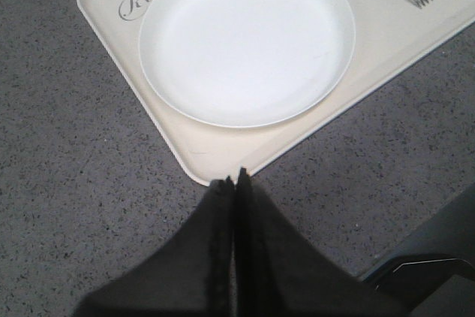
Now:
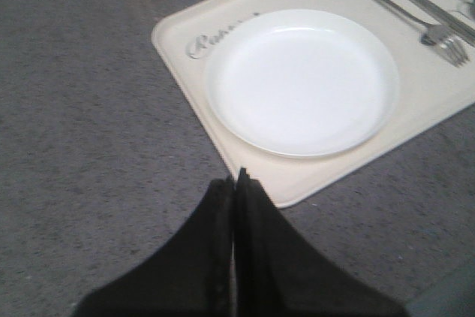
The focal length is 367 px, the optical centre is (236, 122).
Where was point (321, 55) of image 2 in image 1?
[268, 6]
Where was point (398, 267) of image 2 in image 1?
[356, 237]
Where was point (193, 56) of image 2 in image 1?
[126, 18]
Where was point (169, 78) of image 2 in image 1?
[98, 47]
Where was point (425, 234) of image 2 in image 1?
[384, 199]
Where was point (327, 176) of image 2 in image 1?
[279, 144]
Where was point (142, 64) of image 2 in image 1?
[65, 32]
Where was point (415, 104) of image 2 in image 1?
[372, 54]
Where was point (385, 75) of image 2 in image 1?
[338, 23]
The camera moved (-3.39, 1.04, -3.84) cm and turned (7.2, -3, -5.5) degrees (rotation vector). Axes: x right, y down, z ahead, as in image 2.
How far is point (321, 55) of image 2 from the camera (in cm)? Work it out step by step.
Same point in image 1: (268, 6)
Lens distortion: small
Corrected for the turn = (268, 6) rotated by (-7.2, 3, 5.5) degrees = (295, 59)
Parallax in x = 295 - 321 = -26 px
Pixels from centre = 295 - 236 = 59 px
Depth = (focal length * move right - pixels from centre * move ahead) / parallax = (367 * (-3.39) - 59 * (-3.84)) / (-26) = (-1244.13 - (-226.56)) / (-26) = -1017.57 / (-26) = 39.1 cm
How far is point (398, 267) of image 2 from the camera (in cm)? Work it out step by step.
Same point in image 1: (356, 237)
Lens distortion: small
Corrected for the turn = (356, 237) rotated by (-7.2, 3, 5.5) degrees = (370, 306)
Parallax in y = 306 - 267 = 39 px
Pixels from centre = 306 - 122 = 184 px
Depth = (focal length * move down - pixels from centre * move ahead) / parallax = (367 * 1.04 - 184 * (-3.84)) / 39 = (381.68 - (-706.56)) / 39 = 1088.24 / 39 = 27.9 cm
